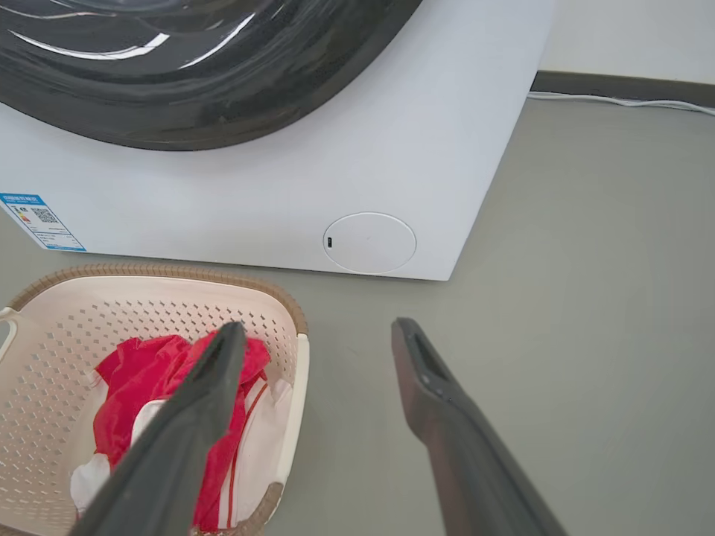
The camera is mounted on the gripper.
[request] Of point (475, 351) and point (561, 150), which has the smaller depth?
[reply] Looking at point (475, 351) and point (561, 150), what sits nearer the lens is point (475, 351).
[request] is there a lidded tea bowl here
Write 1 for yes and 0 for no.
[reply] 0
[request] Please tell me the depth of the laundry basket located at (58, 351) as seen from the camera.
[reply] The laundry basket located at (58, 351) has a depth from the camera of 0.37 m.
